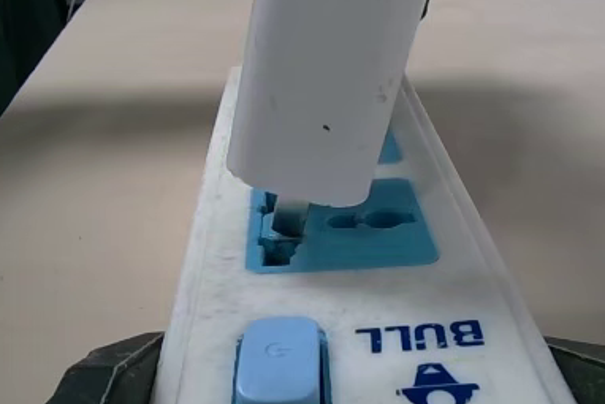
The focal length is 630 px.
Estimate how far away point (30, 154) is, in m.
0.246
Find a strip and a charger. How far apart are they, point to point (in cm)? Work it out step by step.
Strip: pixel (361, 388), depth ≈ 7.7 cm
Charger: pixel (333, 49), depth ≈ 7.4 cm
Gap across the image ≈ 4.1 cm
Depth gap = 7.7 − 7.4 = 0.3 cm
Distance = √(gap across the image² + depth gap²) = √(4.1² + 0.3²) = 4.1 cm
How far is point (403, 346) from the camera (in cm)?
8.2
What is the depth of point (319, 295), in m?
0.091
